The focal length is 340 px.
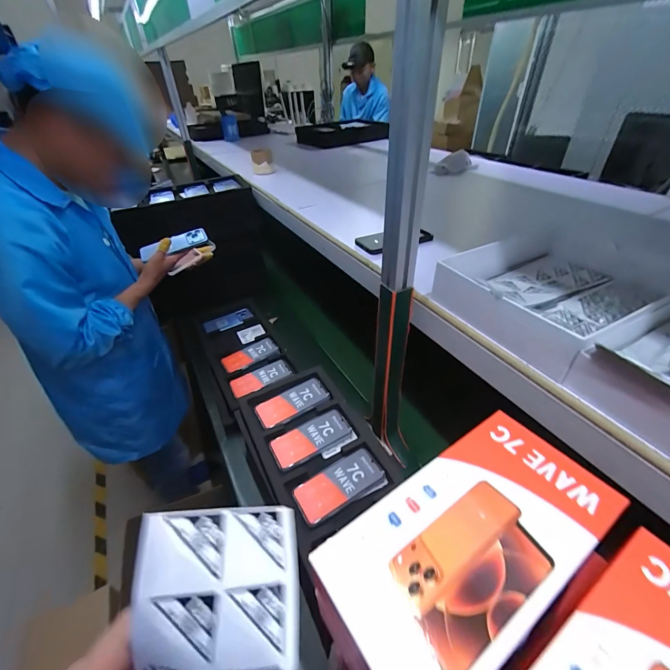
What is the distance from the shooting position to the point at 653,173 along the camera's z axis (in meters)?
1.729

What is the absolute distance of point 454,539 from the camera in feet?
0.650

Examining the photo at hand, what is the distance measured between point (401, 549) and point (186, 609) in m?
0.119

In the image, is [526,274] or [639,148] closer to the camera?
[526,274]

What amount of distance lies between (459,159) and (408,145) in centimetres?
98.8

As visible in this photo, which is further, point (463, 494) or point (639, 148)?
point (639, 148)

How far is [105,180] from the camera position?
1.142 m

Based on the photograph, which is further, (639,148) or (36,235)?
(639,148)

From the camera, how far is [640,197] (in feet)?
3.346

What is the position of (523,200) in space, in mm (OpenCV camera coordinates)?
(581, -413, 1041)

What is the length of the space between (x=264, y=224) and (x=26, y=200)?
27.58 inches

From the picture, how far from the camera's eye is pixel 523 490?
219 mm

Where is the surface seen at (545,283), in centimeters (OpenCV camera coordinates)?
(36.0, -8.8, 57.9)

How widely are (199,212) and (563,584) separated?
126.9cm

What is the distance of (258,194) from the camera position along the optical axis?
1151 mm

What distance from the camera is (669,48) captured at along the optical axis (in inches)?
55.30

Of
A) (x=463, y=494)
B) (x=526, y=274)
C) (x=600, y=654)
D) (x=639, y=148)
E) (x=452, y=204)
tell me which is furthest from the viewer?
(x=639, y=148)

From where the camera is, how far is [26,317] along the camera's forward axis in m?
0.647

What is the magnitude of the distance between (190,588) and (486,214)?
1.177 m

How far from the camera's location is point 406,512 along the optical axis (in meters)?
0.212

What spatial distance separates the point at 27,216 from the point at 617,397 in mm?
935

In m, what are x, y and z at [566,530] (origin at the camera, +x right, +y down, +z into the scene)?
(0.137, 0.116, 0.199)

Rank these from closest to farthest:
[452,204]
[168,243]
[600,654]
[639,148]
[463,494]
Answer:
1. [600,654]
2. [463,494]
3. [168,243]
4. [452,204]
5. [639,148]
